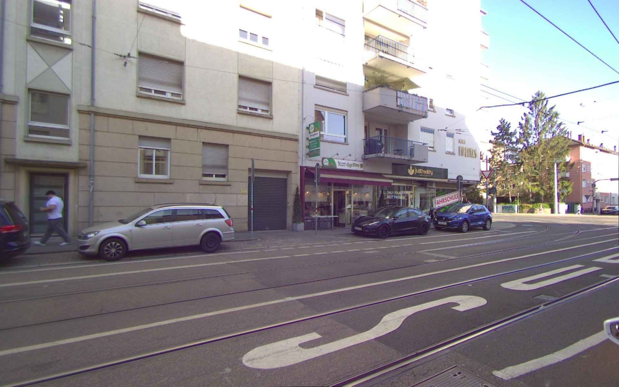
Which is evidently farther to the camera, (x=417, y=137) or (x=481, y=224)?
(x=417, y=137)

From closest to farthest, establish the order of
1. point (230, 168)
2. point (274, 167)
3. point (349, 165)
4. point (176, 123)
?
point (176, 123)
point (230, 168)
point (274, 167)
point (349, 165)

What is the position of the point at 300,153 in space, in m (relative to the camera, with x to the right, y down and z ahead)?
(-0.59, -2.16, 16.77)

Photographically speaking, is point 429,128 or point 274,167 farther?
point 429,128

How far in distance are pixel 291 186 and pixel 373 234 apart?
4.76m

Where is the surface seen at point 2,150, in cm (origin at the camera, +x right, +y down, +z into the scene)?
(-1015, -144, 1042)

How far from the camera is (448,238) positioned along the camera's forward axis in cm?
1285

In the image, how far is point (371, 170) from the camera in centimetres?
1971

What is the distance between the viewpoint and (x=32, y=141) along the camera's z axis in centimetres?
1085

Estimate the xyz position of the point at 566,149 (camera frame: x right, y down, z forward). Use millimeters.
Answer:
(47254, -8220, 58882)

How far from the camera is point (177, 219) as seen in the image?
9785 mm

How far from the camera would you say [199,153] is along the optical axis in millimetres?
13850

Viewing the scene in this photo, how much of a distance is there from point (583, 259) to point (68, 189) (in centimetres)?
1615

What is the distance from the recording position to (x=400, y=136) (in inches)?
858

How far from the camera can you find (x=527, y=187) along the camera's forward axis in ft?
186

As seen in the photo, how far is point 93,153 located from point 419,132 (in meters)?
19.1

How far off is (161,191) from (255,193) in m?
4.38

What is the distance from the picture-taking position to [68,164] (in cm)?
1141

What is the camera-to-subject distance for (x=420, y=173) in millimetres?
22179

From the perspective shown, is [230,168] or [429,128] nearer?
[230,168]

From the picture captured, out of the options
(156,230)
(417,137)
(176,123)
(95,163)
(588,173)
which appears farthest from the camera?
(588,173)

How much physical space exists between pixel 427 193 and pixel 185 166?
18734mm

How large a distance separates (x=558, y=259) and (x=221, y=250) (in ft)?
31.4
